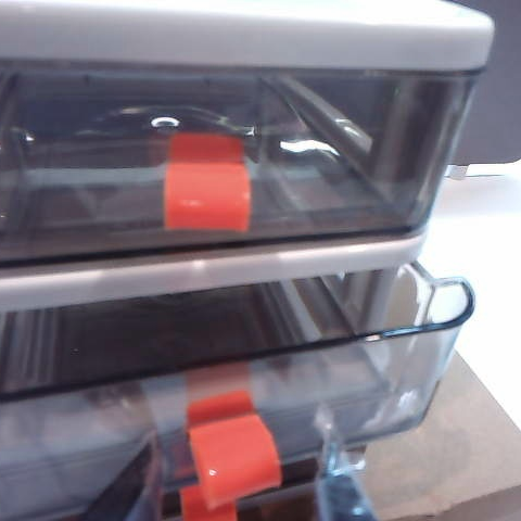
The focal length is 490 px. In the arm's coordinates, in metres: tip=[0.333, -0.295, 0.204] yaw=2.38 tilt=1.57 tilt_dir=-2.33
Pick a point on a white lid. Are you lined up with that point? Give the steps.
White lid: at (415, 35)
Spot straight below the gripper: (237, 496)
Gap right in the image ≈ 0.030 m
Gap up in the image ≈ 0.057 m
Image right, in the arm's axes = (cos(yaw), sin(yaw)) = (cos(2.38), sin(2.38)) = (-0.724, 0.690)
Image up, in the arm's axes = (-sin(yaw), cos(yaw)) = (-0.690, -0.724)
Move = gap right · image right + gap up · image up = 0.030 · (-0.724, 0.690) + 0.057 · (-0.690, -0.724) = (-0.061, -0.021) m
Target = tip + move = (0.333, -0.295) + (-0.061, -0.021) = (0.272, -0.316) m
Distance to move = √((-0.061)² + (-0.021)²) = 0.065 m
Lined up (within 0.02 m)? 0.065 ≥ 0.02, so no
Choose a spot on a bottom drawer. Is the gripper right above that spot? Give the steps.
Bottom drawer: at (38, 428)
Spot straight below the gripper: (237, 496)
Gap right in the image ≈ -0.052 m
Gap up in the image ≈ 0.022 m
Image right, in the arm's axes = (cos(yaw), sin(yaw)) = (cos(2.38), sin(2.38)) = (-0.724, 0.690)
Image up, in the arm's axes = (-sin(yaw), cos(yaw)) = (-0.690, -0.724)
Move = gap right · image right + gap up · image up = -0.052 · (-0.724, 0.690) + 0.022 · (-0.690, -0.724) = (0.022, -0.052) m
Target = tip + move = (0.333, -0.295) + (0.022, -0.052) = (0.355, -0.347) m
Distance to move = √(0.022² + (-0.052)²) = 0.056 m
Lined up (within 0.02 m)? 0.056 ≥ 0.02, so no
